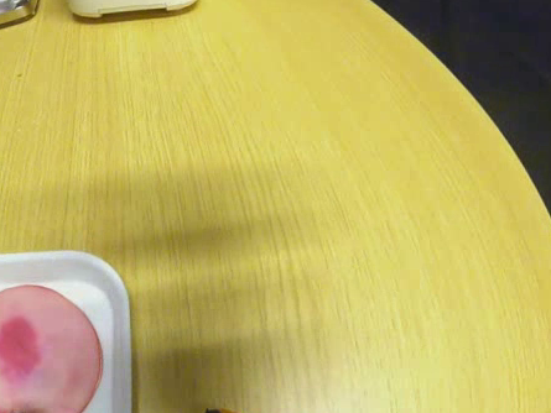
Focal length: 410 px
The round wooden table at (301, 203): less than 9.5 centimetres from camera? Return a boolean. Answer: false
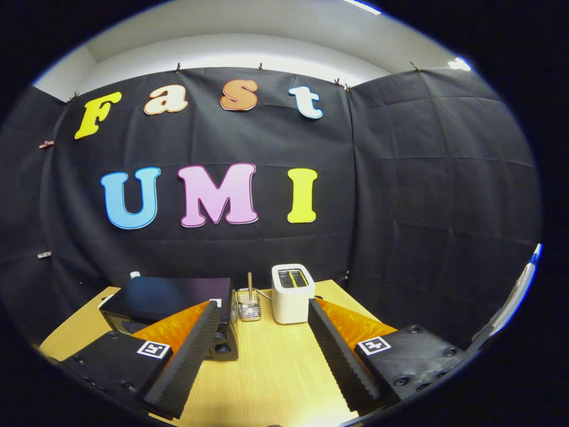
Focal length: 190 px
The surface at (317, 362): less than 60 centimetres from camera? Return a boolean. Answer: true
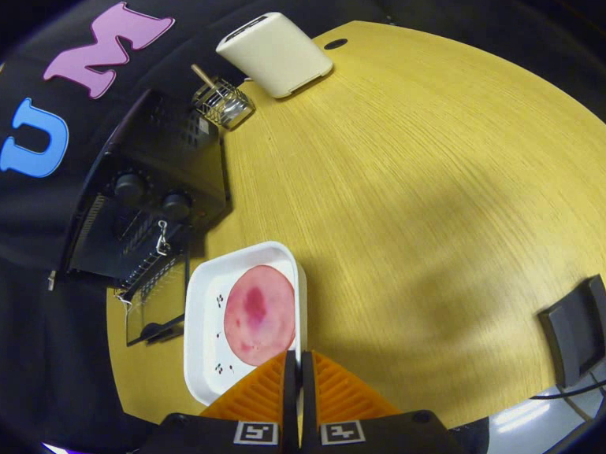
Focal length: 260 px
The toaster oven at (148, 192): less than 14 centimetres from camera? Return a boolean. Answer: false
